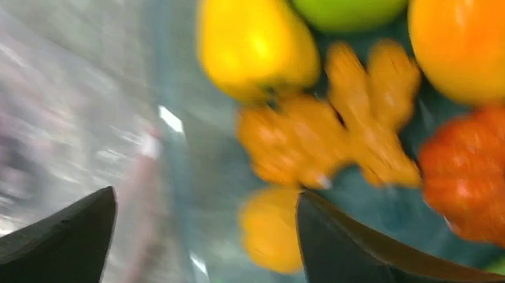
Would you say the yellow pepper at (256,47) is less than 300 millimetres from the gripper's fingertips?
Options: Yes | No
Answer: Yes
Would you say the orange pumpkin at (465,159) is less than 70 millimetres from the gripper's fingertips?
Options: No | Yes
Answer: No
